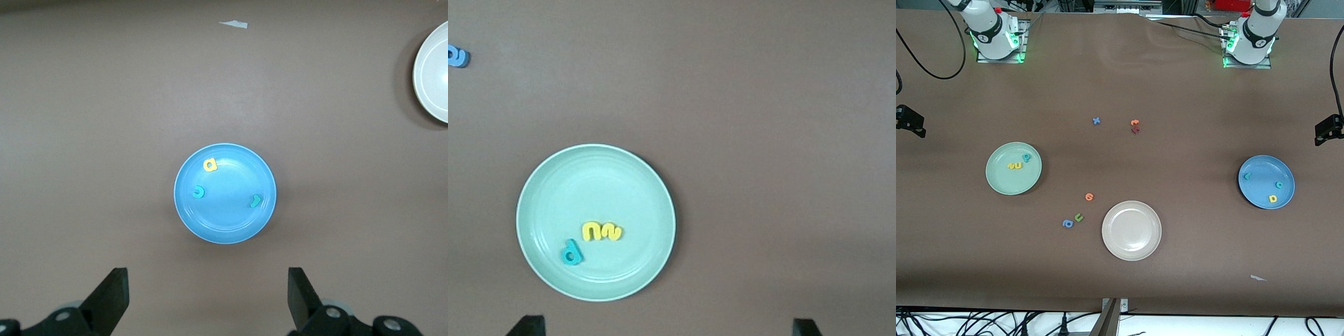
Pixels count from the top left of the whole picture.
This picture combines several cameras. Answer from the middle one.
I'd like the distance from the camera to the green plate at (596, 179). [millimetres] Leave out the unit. 541
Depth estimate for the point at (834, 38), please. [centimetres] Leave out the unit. 50.7
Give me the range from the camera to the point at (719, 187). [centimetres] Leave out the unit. 53.3
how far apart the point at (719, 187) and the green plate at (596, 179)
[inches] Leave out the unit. 6.2
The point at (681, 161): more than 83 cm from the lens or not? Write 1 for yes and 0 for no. 0
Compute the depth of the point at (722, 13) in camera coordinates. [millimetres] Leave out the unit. 517
